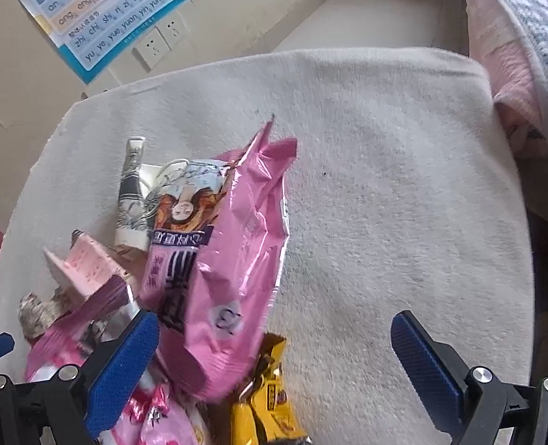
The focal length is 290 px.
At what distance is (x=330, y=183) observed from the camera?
0.587ft

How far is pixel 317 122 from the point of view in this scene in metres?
0.203

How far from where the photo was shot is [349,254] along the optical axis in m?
0.157

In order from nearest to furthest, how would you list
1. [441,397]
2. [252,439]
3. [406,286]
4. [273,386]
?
[441,397], [252,439], [273,386], [406,286]

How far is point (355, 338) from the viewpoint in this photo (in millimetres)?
137

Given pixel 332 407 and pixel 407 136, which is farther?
pixel 407 136

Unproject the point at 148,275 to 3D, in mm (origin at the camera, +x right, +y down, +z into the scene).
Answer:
(-57, 24, 120)

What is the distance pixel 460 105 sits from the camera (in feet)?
0.585

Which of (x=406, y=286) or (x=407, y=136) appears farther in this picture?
(x=407, y=136)

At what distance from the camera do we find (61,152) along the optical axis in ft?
0.949

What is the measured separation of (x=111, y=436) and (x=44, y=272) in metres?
0.213

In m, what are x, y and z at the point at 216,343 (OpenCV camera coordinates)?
(-0.023, 0.048, 0.106)

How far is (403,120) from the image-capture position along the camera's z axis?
186mm

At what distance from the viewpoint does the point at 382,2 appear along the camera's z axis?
3.571ft

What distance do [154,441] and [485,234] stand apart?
0.203 meters

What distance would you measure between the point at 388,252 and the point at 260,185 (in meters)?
0.080

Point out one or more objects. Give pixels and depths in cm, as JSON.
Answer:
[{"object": "yellow wrapper", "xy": [265, 415], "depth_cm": 10.6}, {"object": "big pink snack bag", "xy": [223, 265], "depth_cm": 11.5}]

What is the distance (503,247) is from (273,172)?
149 mm
